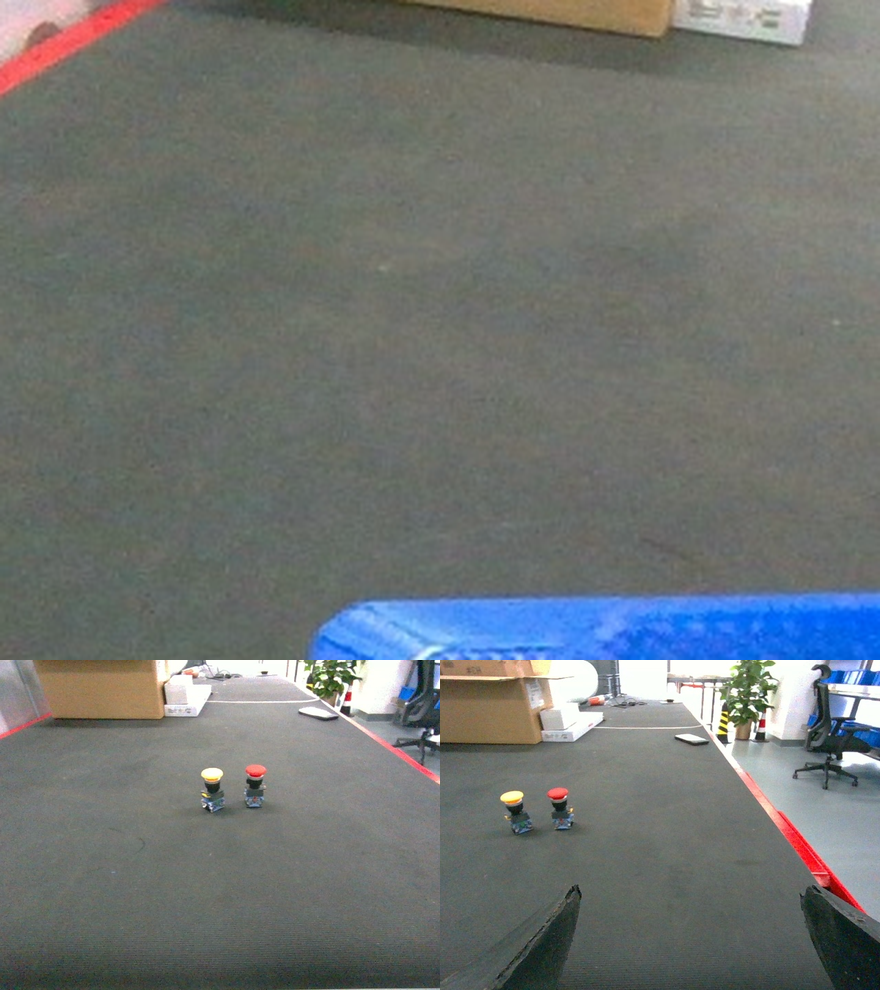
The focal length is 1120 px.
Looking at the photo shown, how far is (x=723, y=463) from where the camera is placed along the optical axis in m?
0.543

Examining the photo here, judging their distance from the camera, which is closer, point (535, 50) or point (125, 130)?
point (125, 130)

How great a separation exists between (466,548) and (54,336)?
282 mm

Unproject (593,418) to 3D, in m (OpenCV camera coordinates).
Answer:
(0.080, 0.047, 0.576)

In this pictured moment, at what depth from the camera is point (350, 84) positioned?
100.1 cm

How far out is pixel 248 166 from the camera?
84.4 centimetres

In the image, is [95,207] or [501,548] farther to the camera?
[95,207]

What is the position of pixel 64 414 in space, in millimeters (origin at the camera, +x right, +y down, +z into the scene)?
(-186, 43, 580)

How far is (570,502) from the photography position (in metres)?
0.518

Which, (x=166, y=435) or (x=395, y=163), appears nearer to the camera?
(x=166, y=435)

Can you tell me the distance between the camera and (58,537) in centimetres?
50.0

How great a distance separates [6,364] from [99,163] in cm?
26.3

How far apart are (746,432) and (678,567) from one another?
0.115m

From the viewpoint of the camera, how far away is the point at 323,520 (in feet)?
1.665

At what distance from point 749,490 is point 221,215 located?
415 millimetres

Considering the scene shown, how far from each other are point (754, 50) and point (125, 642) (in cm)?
91.6

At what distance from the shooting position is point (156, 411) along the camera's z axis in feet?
1.904

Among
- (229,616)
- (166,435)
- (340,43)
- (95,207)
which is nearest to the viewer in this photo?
(229,616)

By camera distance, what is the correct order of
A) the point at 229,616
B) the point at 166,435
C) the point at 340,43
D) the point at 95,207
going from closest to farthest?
the point at 229,616, the point at 166,435, the point at 95,207, the point at 340,43

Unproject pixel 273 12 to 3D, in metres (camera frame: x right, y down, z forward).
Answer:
(-0.163, -0.317, 1.163)

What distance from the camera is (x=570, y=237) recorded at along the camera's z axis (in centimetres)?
75.8

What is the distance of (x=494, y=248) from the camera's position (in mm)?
738

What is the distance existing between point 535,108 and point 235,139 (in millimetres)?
253
